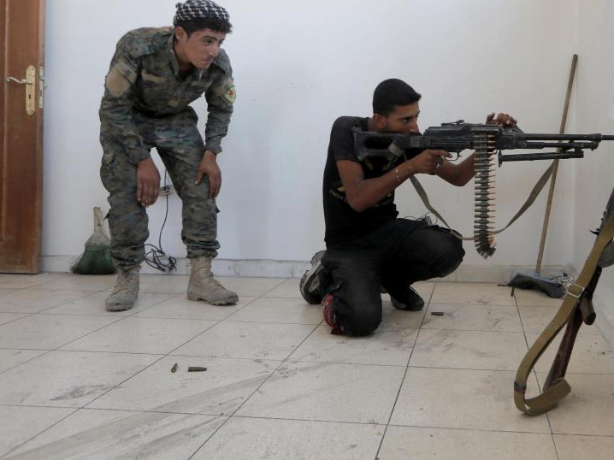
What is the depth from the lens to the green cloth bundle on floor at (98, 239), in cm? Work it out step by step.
Edges: (99, 207), (74, 273)
Physical span across the view: about 39.8 cm
Apparent span = sqrt((99 - 74)^2 + (273 - 207)^2) = 71 px
Focal length: about 610 px
Depth = focal length * physical span / apparent span = 610 * 39.8 / 71 = 341.9 cm
